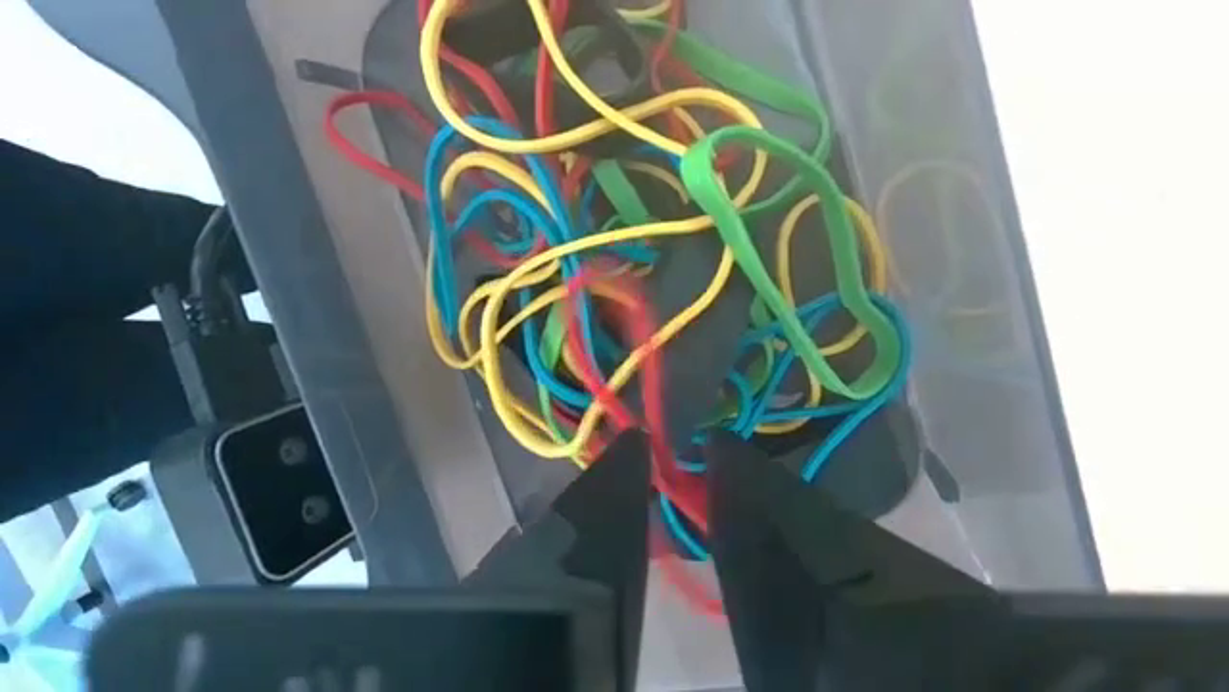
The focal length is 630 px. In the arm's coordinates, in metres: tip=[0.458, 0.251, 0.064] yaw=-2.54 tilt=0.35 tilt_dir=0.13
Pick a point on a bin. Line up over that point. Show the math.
Bin: at (429, 468)
Spot straight below the gripper: (702, 403)
Error right in the image ~ -0.095 m
Error up in the image ~ -0.041 m
Image right, in the arm's axes = (cos(yaw), sin(yaw)) = (cos(-2.54), sin(-2.54)) = (-0.824, -0.566)
Image up, in the arm's axes = (-sin(yaw), cos(yaw)) = (0.566, -0.824)
Move = error right * image right + error up * image up = -0.095 * (-0.824, -0.566) + (-0.041) * (0.566, -0.824) = (0.055, 0.088) m
Target = tip + move = (0.458, 0.251) + (0.055, 0.088) = (0.513, 0.339) m
Distance to move = sqrt(0.055**2 + 0.088**2) = 0.104 m
Lined up already (within 0.02 m)? 0.104 >= 0.02, so no
